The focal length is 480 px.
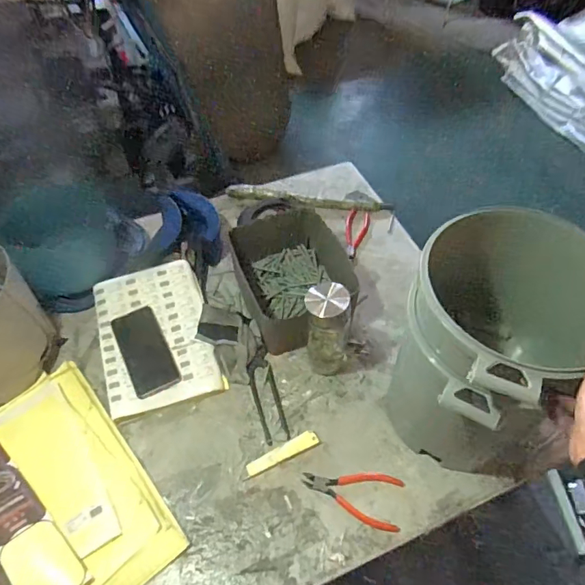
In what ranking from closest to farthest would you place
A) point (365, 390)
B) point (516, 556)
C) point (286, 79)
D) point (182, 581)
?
1. point (182, 581)
2. point (365, 390)
3. point (516, 556)
4. point (286, 79)

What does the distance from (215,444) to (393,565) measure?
0.705 m

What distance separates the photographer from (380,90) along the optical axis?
260.9 centimetres

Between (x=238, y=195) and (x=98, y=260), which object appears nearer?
(x=98, y=260)

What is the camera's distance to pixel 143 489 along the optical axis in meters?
0.712

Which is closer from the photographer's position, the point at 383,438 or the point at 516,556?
the point at 383,438

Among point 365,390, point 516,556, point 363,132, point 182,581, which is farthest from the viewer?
point 363,132

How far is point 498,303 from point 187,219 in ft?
2.095

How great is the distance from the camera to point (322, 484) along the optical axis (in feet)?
2.378

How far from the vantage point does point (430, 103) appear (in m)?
2.566

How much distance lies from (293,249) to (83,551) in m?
0.623

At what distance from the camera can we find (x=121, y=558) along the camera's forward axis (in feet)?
2.144

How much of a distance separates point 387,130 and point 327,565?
2329 mm

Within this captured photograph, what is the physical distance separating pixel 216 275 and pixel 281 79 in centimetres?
124.3

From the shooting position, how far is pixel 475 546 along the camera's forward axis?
1.143m

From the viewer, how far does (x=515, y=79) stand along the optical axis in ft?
8.242

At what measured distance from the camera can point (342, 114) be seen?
8.541 feet

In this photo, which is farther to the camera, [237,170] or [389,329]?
[237,170]

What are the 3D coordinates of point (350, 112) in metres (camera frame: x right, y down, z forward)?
(0.313, -0.975, 2.606)

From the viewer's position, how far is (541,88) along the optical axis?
2.446 meters

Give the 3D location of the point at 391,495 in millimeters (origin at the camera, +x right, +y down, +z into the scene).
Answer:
(149, 305, 721)

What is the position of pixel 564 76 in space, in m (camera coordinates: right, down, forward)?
(1.329, -1.055, 2.354)

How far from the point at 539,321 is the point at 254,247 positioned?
0.539 meters
